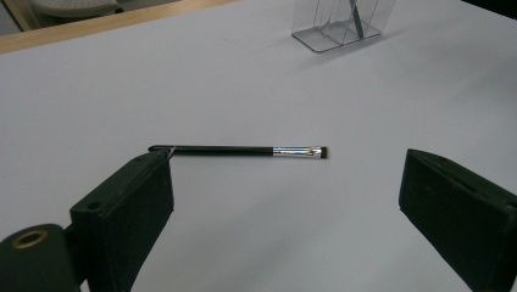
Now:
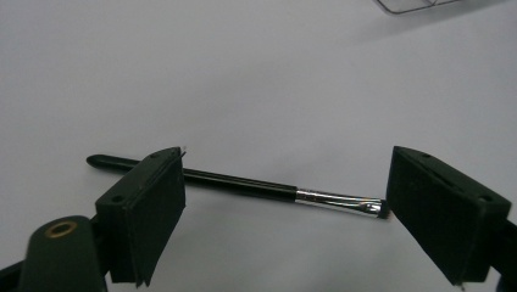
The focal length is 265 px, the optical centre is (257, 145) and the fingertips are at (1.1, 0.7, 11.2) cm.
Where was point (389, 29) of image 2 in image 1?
[317, 61]
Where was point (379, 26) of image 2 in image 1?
[311, 60]
